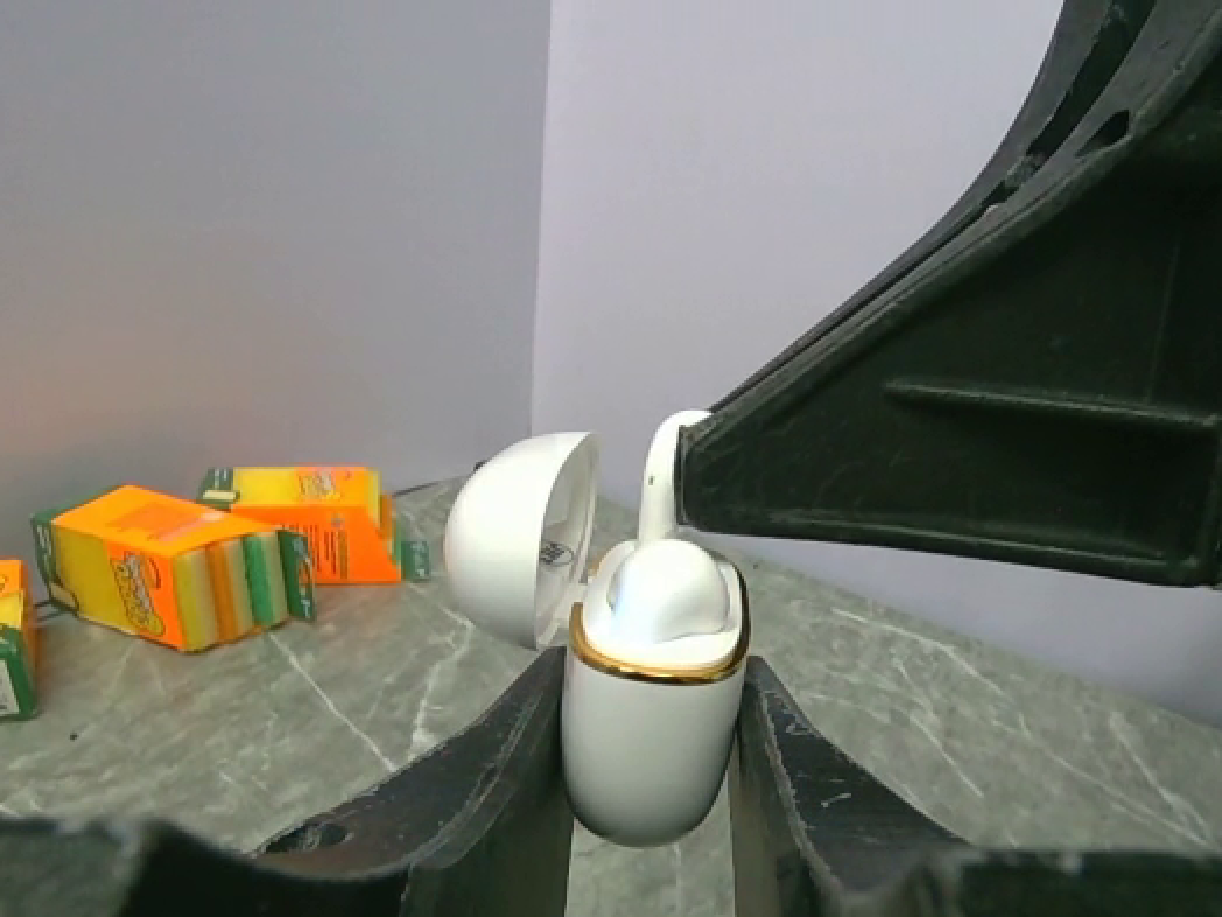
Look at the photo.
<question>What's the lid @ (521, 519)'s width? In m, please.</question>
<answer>0.020 m</answer>
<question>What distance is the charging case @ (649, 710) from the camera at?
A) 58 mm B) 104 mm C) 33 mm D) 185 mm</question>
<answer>B</answer>
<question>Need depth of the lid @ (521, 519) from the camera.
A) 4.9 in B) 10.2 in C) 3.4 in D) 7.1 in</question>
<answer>A</answer>
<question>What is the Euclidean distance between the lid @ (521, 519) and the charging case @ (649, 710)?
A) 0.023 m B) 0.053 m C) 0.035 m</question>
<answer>C</answer>
